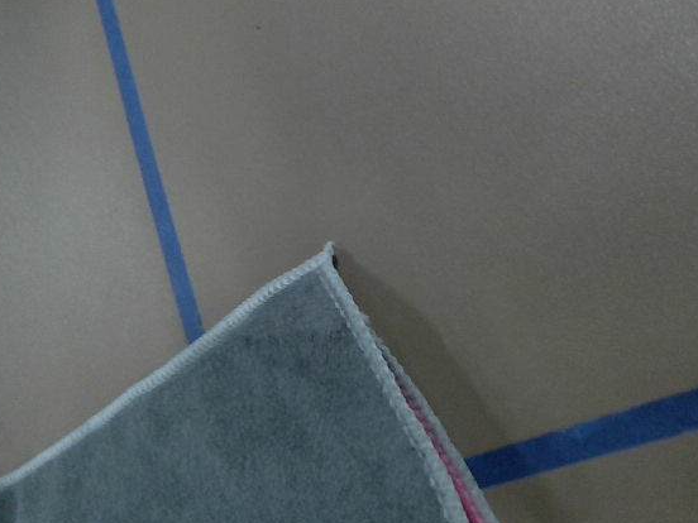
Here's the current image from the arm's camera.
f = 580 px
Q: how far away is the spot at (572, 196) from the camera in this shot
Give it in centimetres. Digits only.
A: 17.6
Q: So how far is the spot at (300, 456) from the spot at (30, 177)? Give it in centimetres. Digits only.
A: 21.2
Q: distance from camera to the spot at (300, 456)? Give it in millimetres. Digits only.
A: 206
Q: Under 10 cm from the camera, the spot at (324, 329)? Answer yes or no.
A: no
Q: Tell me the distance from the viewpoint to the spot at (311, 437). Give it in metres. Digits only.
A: 0.204
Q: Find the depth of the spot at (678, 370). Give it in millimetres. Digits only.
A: 159
